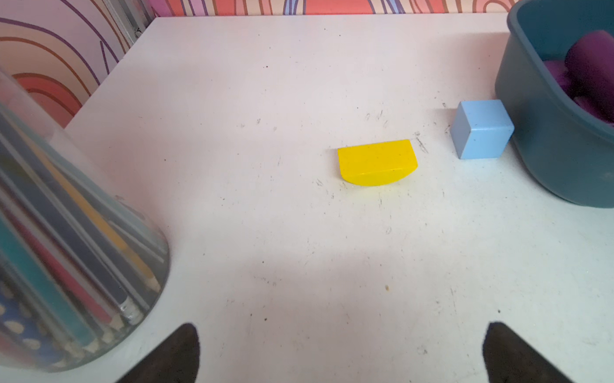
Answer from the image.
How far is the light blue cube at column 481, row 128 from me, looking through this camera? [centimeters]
18.4
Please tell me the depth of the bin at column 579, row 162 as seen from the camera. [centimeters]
14.8
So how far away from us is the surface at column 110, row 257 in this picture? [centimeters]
15.3
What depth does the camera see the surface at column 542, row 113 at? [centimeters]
16.0
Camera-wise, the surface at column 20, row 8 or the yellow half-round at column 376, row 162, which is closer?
yellow half-round at column 376, row 162
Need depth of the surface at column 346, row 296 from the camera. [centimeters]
16.7
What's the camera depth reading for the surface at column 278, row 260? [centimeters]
18.4
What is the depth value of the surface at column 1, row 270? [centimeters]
11.9
